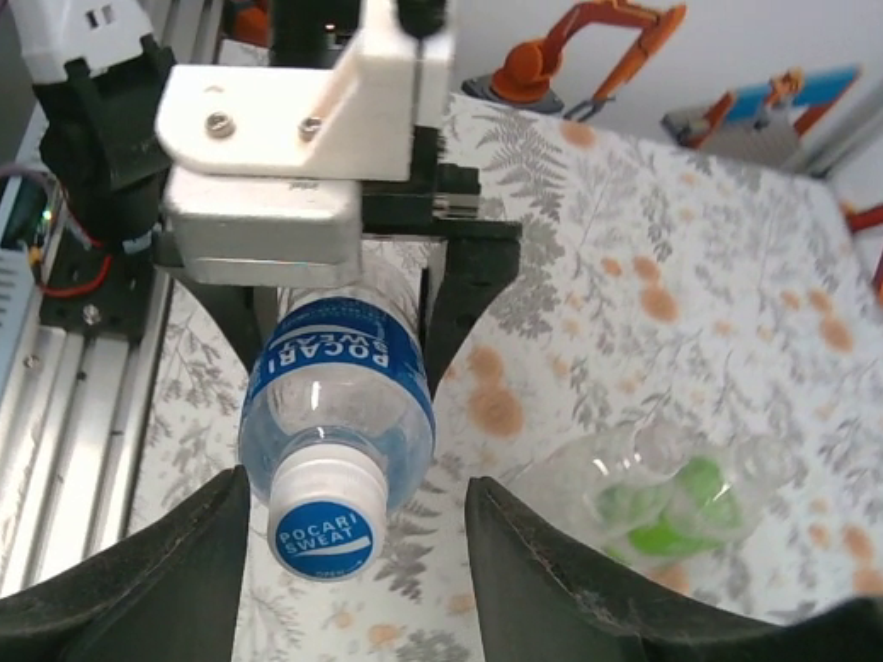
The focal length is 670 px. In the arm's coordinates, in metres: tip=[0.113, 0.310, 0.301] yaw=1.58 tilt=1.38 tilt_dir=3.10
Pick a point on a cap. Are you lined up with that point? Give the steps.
Cap: at (330, 490)
Going straight down, the gripper lands at: (347, 506)
Gap right in the image: about -0.005 m
Gap up in the image: about 0.003 m
Image right, in the arm's axes = (cos(yaw), sin(yaw)) = (cos(1.58), sin(1.58)) = (-0.009, 1.000)
Image up, in the arm's axes = (-sin(yaw), cos(yaw)) = (-1.000, -0.009)
Move = gap right * image right + gap up * image up = -0.005 * (-0.009, 1.000) + 0.003 * (-1.000, -0.009) = (-0.003, -0.005) m
Goal = tip + move = (0.113, 0.310) + (-0.003, -0.005) = (0.110, 0.305) m
Distance to move = sqrt((-0.003)^2 + (-0.005)^2) = 0.006 m
Lined up (within 0.02 m)? 0.006 < 0.02, so yes
